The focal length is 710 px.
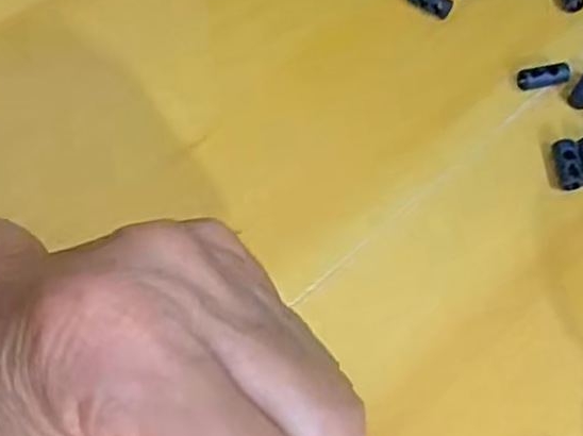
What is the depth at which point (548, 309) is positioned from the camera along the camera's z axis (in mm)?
239

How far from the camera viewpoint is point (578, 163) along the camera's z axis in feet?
0.851

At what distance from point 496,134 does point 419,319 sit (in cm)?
8.3

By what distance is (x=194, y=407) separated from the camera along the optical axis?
0.400ft

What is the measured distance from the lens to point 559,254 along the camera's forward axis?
0.819 feet

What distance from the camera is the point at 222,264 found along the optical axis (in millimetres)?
143

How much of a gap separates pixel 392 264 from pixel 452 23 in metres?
0.112

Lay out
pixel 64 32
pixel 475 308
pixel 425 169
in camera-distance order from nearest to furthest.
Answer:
1. pixel 475 308
2. pixel 425 169
3. pixel 64 32

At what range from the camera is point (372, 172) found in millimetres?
259

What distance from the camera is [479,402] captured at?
0.222 metres

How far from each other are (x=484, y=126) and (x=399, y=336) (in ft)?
0.304

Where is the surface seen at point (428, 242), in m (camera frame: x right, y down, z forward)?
(0.047, 0.009, 0.248)

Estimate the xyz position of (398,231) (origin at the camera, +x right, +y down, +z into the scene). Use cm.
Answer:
(3.7, 0.5, 25.0)

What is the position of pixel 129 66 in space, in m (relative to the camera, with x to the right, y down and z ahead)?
(-0.065, -0.061, 0.287)

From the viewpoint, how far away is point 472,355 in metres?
0.229

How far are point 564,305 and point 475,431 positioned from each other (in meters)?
0.055

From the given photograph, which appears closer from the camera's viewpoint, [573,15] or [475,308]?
[475,308]

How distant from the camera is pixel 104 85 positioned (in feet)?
0.931

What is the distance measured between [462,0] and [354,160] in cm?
9.3

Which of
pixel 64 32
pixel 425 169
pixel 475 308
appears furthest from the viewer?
pixel 64 32

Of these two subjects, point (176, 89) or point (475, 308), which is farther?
point (176, 89)
